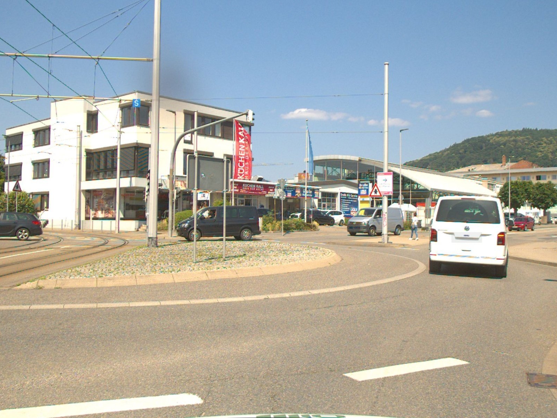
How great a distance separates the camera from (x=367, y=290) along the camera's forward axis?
36.6 ft

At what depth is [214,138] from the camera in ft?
179

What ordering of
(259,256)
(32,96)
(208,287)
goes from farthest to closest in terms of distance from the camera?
(32,96)
(259,256)
(208,287)

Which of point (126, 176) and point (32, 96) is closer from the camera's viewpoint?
point (32, 96)

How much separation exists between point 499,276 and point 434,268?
157 cm

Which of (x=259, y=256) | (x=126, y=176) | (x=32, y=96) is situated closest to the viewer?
(x=259, y=256)

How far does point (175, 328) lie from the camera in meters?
7.15

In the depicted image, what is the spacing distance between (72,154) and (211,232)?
27.2m

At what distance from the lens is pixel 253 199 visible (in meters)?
56.6

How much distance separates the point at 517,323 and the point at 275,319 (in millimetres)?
3440

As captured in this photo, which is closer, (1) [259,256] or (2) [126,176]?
(1) [259,256]

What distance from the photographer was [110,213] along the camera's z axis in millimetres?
50783

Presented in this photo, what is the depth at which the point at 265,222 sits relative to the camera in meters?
40.1

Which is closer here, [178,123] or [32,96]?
[32,96]

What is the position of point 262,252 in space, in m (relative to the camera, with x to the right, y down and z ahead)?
(-0.52, 1.31, 17.66)

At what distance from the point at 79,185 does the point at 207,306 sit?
153 feet

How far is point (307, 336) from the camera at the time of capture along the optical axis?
6997 mm

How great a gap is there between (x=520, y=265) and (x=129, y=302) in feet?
42.6

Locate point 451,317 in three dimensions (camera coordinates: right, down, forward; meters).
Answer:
(2.56, 1.53, 8.35)

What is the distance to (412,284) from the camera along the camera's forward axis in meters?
12.1

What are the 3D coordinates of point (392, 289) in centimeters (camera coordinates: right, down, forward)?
(226, 153, 1122)

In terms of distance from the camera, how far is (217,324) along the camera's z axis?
7.59m

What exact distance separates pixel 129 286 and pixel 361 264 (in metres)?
6.92
